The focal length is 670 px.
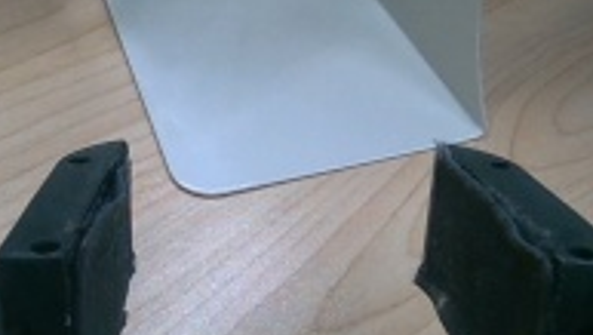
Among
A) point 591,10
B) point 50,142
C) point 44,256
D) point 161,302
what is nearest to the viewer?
point 44,256

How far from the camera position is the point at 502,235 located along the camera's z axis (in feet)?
0.267

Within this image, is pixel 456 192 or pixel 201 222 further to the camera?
pixel 201 222

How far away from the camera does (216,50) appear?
19.6cm

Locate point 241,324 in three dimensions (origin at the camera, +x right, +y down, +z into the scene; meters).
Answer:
(-0.012, 0.032, 0.137)

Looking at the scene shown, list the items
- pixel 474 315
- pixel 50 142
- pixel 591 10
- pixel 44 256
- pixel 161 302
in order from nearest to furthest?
pixel 44 256 → pixel 474 315 → pixel 161 302 → pixel 50 142 → pixel 591 10

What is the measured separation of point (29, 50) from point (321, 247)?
10.2 centimetres

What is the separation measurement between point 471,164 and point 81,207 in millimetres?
53

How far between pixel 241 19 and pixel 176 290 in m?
0.099

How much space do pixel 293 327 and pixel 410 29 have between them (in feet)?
0.367

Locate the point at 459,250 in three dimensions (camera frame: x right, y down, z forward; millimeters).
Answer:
(21, 11, 92)

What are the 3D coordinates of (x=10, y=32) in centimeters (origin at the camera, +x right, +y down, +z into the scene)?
(-8.5, -4.0, 18.8)

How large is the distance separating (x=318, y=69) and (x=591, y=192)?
7.9 centimetres

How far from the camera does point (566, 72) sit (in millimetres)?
213

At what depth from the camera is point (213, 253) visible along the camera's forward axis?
0.148 m

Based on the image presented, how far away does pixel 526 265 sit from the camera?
2.97 inches

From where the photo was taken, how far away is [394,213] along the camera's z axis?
164mm

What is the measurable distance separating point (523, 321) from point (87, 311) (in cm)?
4.8

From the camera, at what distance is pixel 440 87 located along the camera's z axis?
20.0 cm

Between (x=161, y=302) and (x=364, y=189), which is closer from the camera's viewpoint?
(x=161, y=302)

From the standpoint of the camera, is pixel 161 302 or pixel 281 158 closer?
pixel 161 302

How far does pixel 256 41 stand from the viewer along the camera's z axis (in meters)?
0.202

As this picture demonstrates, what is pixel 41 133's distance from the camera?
16.4 centimetres
